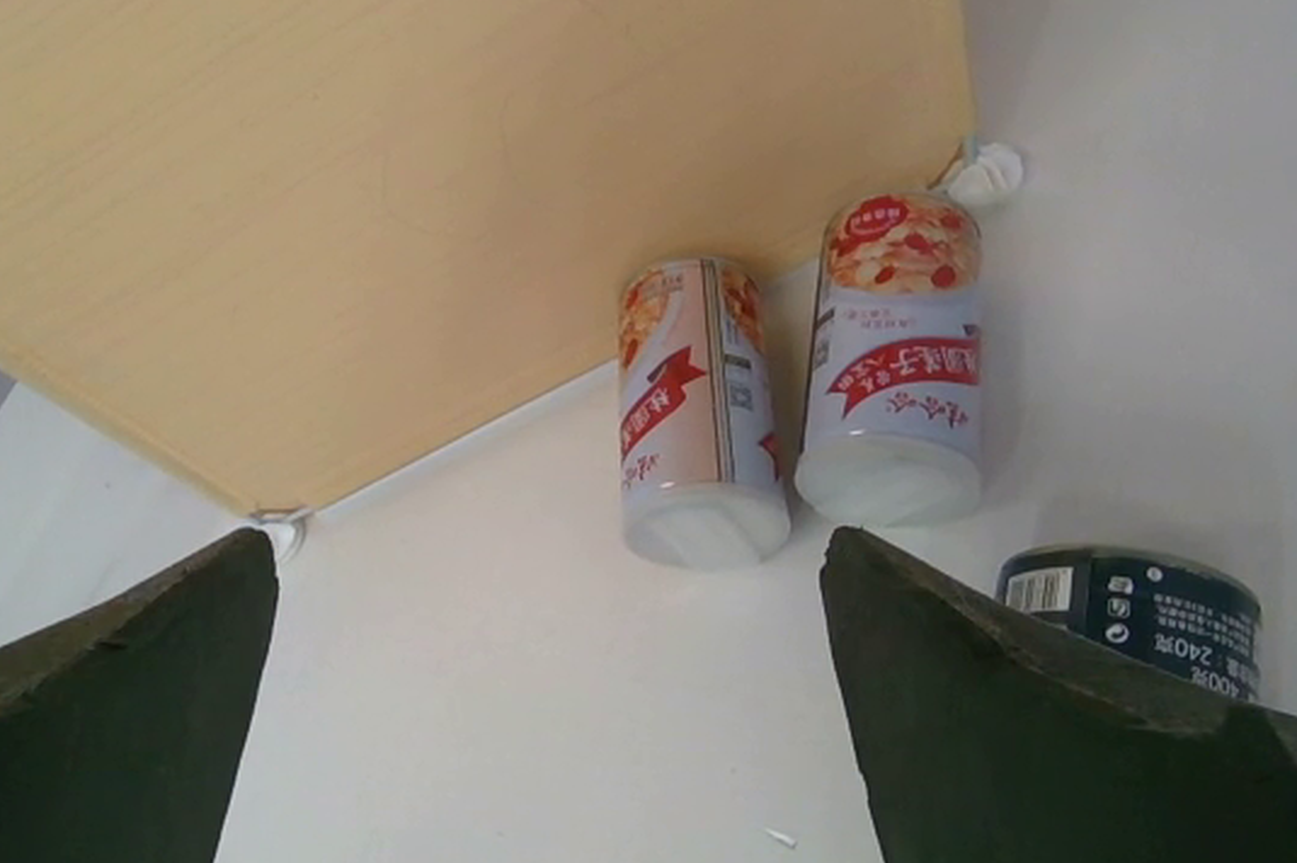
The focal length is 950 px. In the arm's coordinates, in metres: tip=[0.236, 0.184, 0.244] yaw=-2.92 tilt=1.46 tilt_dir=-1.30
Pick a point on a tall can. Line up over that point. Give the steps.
Tall can: at (704, 503)
Where the gripper would land: (833, 812)
Gap right in the image ~ -0.022 m
Gap up in the image ~ 0.102 m
Image right, in the arm's axes = (cos(yaw), sin(yaw)) = (cos(-2.92), sin(-2.92)) = (-0.976, -0.220)
Image up, in the arm's axes = (-sin(yaw), cos(yaw)) = (0.220, -0.976)
Move = gap right * image right + gap up * image up = -0.022 * (-0.976, -0.220) + 0.102 * (0.220, -0.976) = (0.044, -0.095) m
New position = tip + move = (0.236, 0.184) + (0.044, -0.095) = (0.280, 0.089) m
Length of the move = sqrt(0.044**2 + (-0.095)**2) = 0.105 m
Lined up before moving (within 0.02 m)? 0.105 >= 0.02, so no
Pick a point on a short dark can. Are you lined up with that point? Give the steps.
Short dark can: at (1172, 612)
Where the gripper would land: (833, 812)
Gap right in the image ~ 0.111 m
Gap up in the image ~ 0.032 m
Image right, in the arm's axes = (cos(yaw), sin(yaw)) = (cos(-2.92), sin(-2.92)) = (-0.976, -0.220)
Image up, in the arm's axes = (-sin(yaw), cos(yaw)) = (0.220, -0.976)
Move = gap right * image right + gap up * image up = 0.111 * (-0.976, -0.220) + 0.032 * (0.220, -0.976) = (-0.101, -0.056) m
New position = tip + move = (0.236, 0.184) + (-0.101, -0.056) = (0.135, 0.128) m
Length of the move = sqrt((-0.101)**2 + (-0.056)**2) = 0.115 m
Lined up (within 0.02 m)? 0.115 >= 0.02, so no
